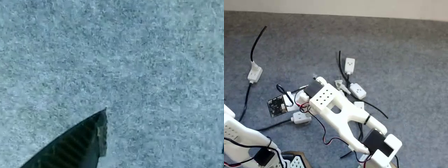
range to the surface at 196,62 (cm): 17.6
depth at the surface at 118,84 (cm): 18.6
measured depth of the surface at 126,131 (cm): 19.4
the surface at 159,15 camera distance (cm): 17.0
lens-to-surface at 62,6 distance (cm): 18.0
